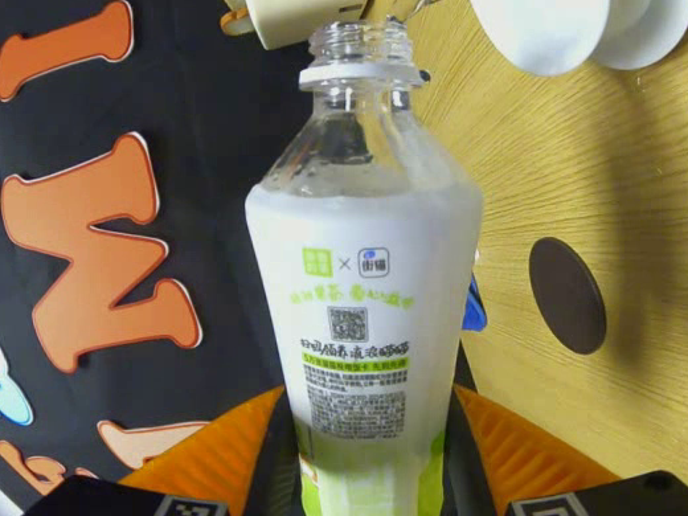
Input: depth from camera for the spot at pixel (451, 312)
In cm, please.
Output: ~9.9 centimeters
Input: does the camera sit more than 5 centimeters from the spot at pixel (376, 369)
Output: yes
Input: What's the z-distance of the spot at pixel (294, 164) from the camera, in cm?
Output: ~9.2 centimeters
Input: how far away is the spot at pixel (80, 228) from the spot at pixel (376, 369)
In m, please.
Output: ~0.621 meters
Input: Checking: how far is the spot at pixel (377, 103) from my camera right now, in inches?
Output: ~3.6 inches
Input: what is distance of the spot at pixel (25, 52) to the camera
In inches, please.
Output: ~19.1 inches
